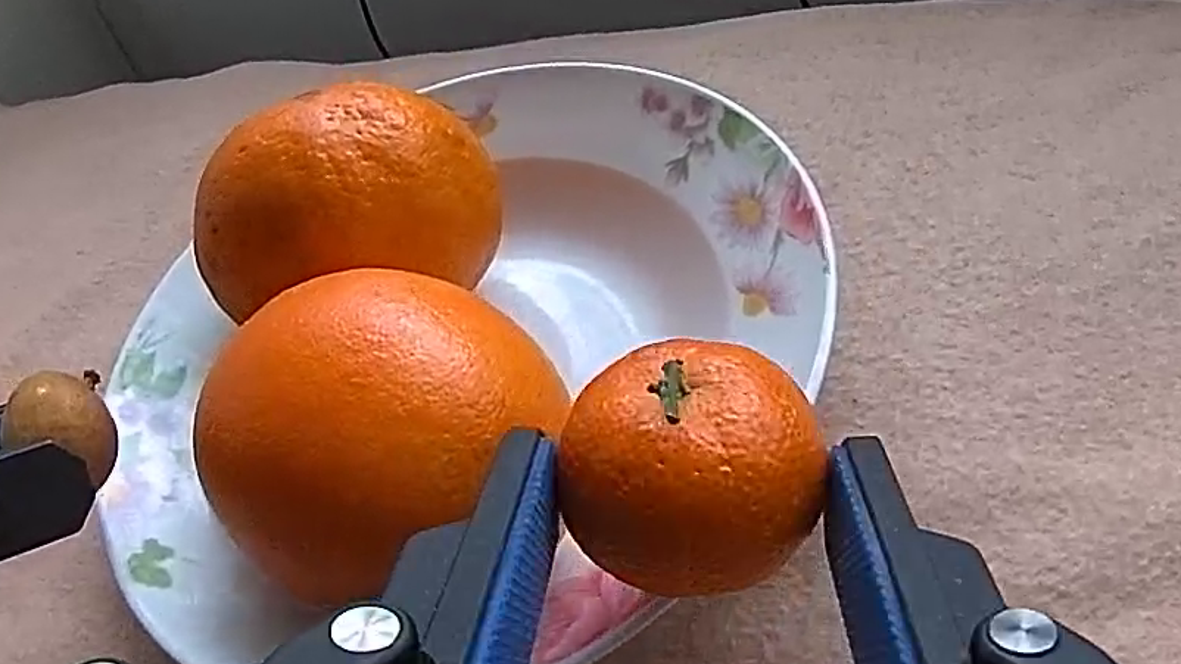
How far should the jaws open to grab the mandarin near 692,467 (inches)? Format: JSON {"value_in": 1.4}
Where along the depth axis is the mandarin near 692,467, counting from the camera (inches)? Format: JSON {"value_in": 4.2}
